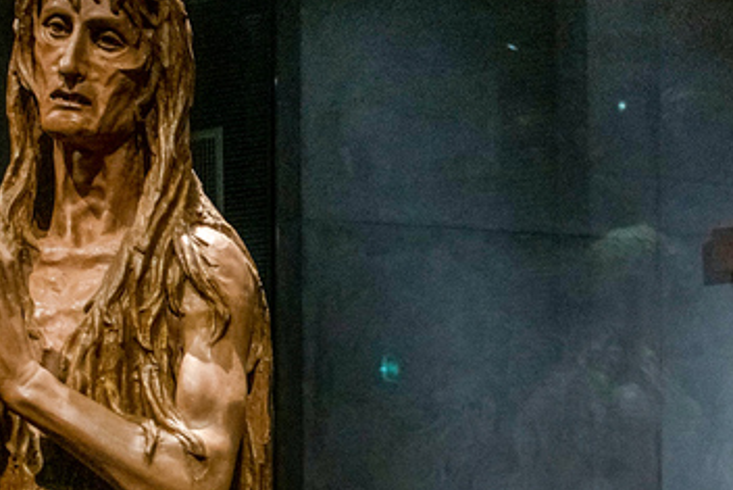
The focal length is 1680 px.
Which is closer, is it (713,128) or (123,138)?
(123,138)

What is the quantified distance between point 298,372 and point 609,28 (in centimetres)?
84

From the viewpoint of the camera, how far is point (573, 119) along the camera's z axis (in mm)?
3014

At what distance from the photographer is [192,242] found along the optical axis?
2.20 metres

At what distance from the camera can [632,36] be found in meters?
3.03

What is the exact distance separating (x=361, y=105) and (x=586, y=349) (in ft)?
1.96

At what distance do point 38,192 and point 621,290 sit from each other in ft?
3.73

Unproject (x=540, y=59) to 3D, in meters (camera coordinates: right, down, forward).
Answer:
(0.32, -0.34, 3.03)

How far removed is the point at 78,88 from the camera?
222cm

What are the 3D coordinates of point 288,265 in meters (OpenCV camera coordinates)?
(-0.14, 0.04, 3.00)

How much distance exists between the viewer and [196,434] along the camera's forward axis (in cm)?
209

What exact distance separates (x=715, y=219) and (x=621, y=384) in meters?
0.35

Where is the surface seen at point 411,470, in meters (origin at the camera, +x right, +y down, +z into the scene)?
(0.08, 0.40, 3.00)

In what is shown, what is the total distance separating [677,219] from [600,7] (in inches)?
16.2

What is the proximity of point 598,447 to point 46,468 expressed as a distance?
3.78 ft

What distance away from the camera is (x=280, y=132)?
9.86 feet

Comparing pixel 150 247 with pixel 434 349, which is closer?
pixel 150 247

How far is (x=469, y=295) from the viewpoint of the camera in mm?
3023

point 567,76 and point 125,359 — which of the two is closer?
point 125,359

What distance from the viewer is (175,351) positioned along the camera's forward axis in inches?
85.9

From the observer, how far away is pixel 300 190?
9.89 feet
